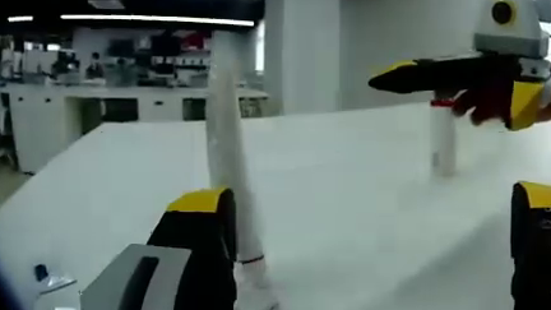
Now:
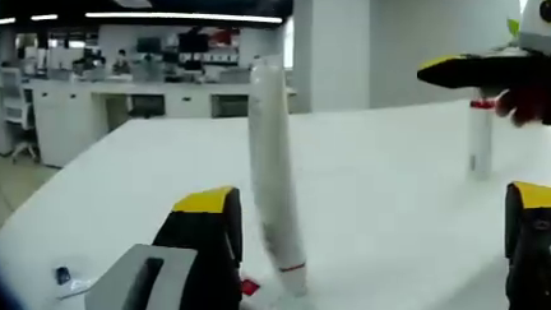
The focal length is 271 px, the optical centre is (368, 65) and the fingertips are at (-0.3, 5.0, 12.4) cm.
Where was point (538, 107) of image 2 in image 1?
[496, 105]
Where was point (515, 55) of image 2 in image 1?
[469, 57]
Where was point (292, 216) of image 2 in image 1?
[252, 212]
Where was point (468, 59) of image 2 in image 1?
[422, 63]
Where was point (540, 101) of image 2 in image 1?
[497, 99]
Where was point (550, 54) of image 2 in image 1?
[506, 53]
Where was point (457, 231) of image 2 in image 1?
[418, 226]
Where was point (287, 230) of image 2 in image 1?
[247, 225]
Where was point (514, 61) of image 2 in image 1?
[468, 63]
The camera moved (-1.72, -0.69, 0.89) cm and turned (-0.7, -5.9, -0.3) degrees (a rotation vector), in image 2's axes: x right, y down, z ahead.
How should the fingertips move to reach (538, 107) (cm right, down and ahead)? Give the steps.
Match in image 1: (496, 105)
Lens distortion: too large to triangulate
Depth: about 23.9 cm
Right of the camera: about 17.7 cm
Down from the camera: about 4.4 cm
Offset = (right, down, depth) - fingertips = (17.7, 4.4, 23.9) - (-0.3, 5.0, 12.4) = (18.0, -0.6, 11.5) cm
Between the fingers? no
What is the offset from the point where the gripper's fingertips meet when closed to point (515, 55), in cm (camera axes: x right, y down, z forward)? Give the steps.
Match in image 1: (469, 57)
Lens distortion: too large to triangulate
Depth: about 22.5 cm
Right of the camera: about 13.6 cm
Down from the camera: about -1.0 cm
Offset = (right, down, depth) - fingertips = (13.6, -1.0, 22.5) - (-0.3, 5.0, 12.4) = (13.9, -6.0, 10.1) cm
Between the fingers? no
